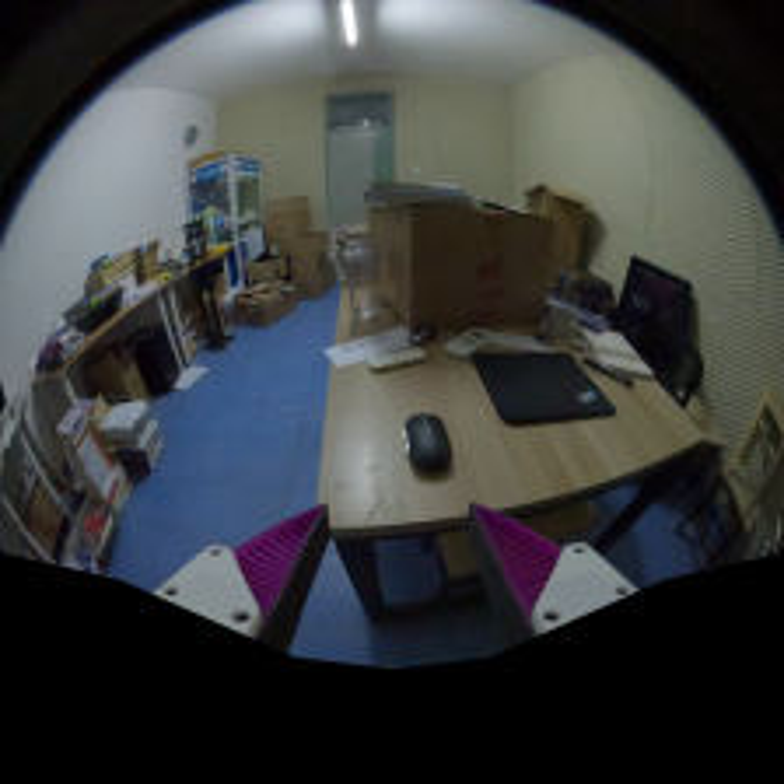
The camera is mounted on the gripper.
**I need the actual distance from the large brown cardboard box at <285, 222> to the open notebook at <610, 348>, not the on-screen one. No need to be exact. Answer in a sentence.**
The open notebook at <610, 348> lies at a distance from the large brown cardboard box at <285, 222> of about 327 centimetres.

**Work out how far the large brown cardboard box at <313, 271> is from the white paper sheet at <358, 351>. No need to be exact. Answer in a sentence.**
The distance of the large brown cardboard box at <313, 271> from the white paper sheet at <358, 351> is about 283 centimetres.

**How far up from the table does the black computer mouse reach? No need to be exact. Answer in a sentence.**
The black computer mouse rises 3 centimetres from the table.

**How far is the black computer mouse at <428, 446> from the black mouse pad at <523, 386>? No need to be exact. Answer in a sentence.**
The real-world distance between the black computer mouse at <428, 446> and the black mouse pad at <523, 386> is approximately 26 centimetres.

